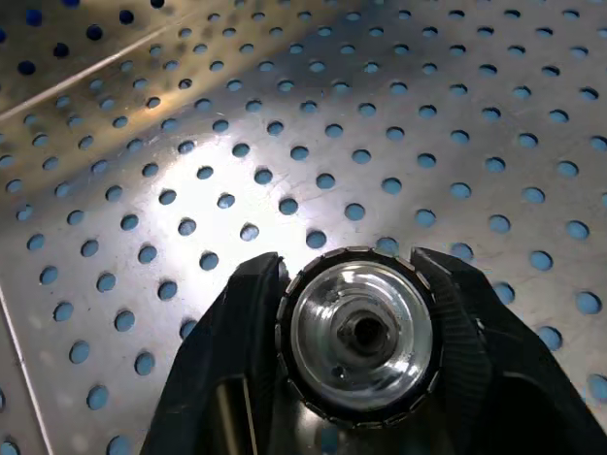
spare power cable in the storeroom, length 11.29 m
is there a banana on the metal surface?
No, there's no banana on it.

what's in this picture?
Black gripper fingers are around a round, shiny part with a dark ridged rim and a dark hole in its center, above a metal surface full of round holes.

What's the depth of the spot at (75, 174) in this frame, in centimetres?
The spot at (75, 174) appears at a camera distance of 14.3 centimetres.

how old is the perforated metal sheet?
can't tell from a photo

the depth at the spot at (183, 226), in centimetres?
In camera coordinates, the spot at (183, 226) has a depth of 12.9 centimetres.

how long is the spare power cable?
The spare power cable is 11.29 m long.

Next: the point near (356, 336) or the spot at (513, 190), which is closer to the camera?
Out of the point near (356, 336) and the spot at (513, 190), closest to the camera is the point near (356, 336).

